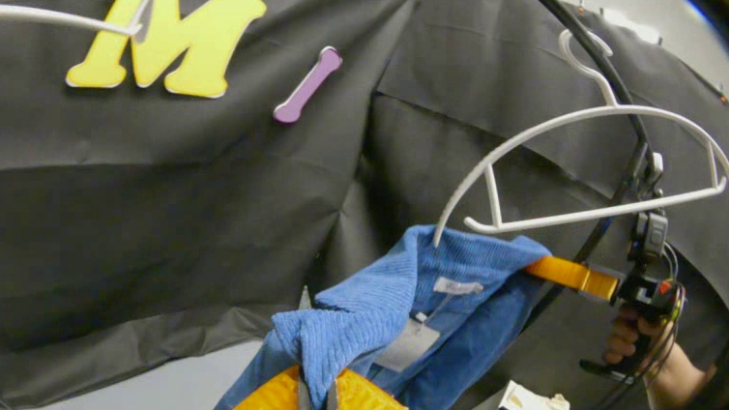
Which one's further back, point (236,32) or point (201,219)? point (201,219)
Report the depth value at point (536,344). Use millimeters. approximately 768 mm
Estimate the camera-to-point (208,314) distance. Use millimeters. approximately 971 mm
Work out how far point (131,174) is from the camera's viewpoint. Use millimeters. approximately 451 mm
